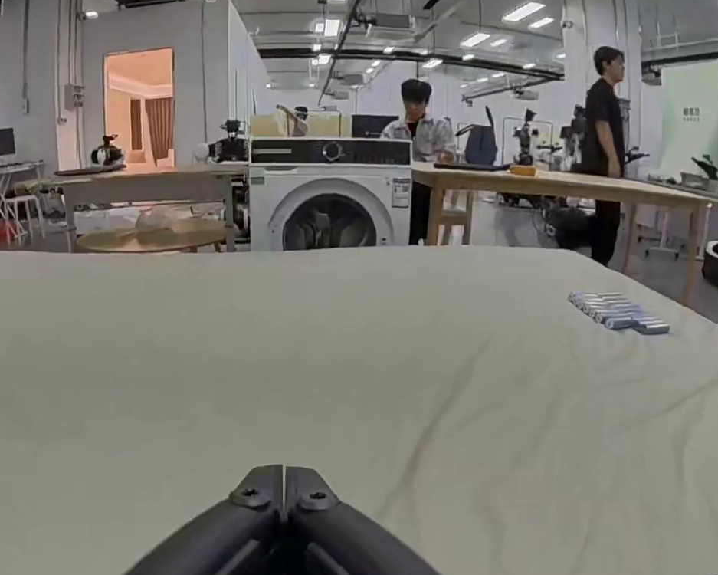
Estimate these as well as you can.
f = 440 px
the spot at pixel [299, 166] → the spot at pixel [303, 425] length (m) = 1.23
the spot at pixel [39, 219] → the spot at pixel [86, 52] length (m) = 3.46
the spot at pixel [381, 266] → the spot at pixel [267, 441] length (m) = 0.60
